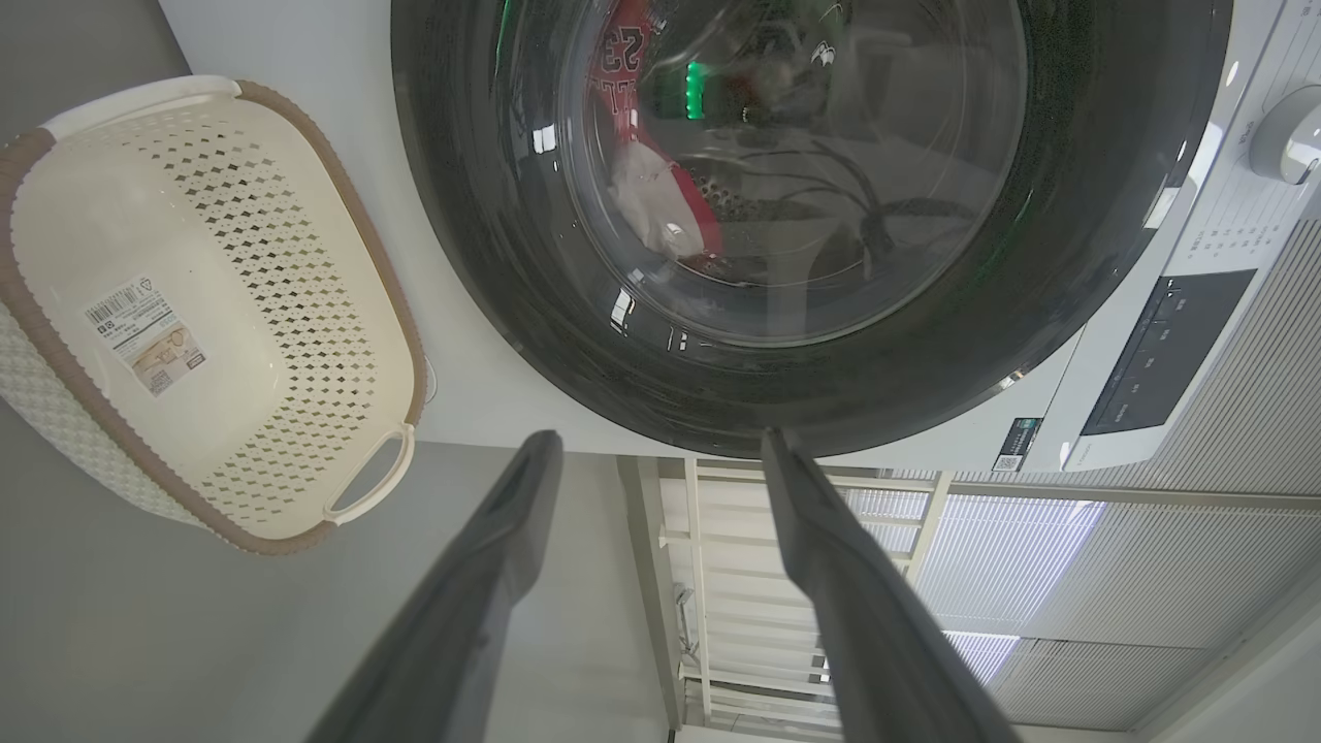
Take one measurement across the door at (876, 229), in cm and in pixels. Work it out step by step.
Actual span ≈ 43.0 cm
Opposite edges: (435, 229), (1151, 229)
Apparent span = 1151 - 435 = 716 px
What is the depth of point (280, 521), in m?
0.34
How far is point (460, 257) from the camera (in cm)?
35.1
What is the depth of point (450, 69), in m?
0.29
